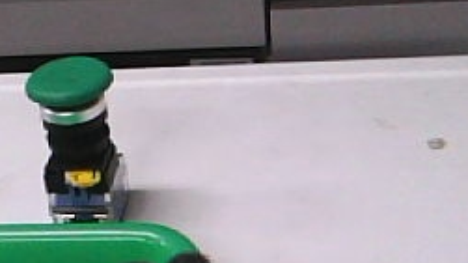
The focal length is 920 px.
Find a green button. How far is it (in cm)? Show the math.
Position in the image: (68, 83)
Edges: (27, 83), (110, 83)
Span in pixels = 110 − 27 = 83 px
True span ≈ 3.7 cm
Distance from the camera = focal length × true span / span in pixels = 920 × 3.7 / 83 = 41.0 cm
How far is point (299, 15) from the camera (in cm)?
54.7
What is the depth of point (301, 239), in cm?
40.6
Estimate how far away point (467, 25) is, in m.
0.53
